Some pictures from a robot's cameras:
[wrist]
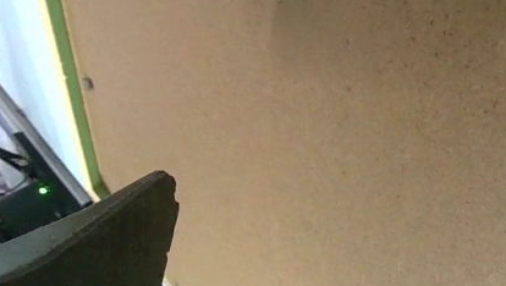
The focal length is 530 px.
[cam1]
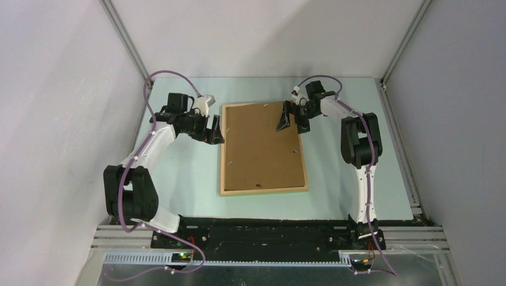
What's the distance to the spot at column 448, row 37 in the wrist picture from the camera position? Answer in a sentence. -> The picture puts the spot at column 448, row 37 in the wrist picture at a depth of 10.8cm.
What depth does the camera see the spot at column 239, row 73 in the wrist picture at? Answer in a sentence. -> The camera sees the spot at column 239, row 73 in the wrist picture at a depth of 19.8cm.
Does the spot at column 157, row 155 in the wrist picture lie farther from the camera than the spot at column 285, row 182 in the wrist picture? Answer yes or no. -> yes
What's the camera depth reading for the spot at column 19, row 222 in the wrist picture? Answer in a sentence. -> The z-distance from the camera to the spot at column 19, row 222 in the wrist picture is 60.6cm.
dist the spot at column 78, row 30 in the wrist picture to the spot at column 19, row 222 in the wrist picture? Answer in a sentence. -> The segment joining the spot at column 78, row 30 in the wrist picture and the spot at column 19, row 222 in the wrist picture has a length of 33.1cm.
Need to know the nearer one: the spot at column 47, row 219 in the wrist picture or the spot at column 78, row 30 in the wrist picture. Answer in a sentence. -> Looking at the spot at column 47, row 219 in the wrist picture and the spot at column 78, row 30 in the wrist picture, what sits nearer the lens is the spot at column 78, row 30 in the wrist picture.
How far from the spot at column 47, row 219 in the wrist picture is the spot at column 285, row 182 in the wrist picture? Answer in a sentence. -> The distance of the spot at column 285, row 182 in the wrist picture from the spot at column 47, row 219 in the wrist picture is about 48.2cm.
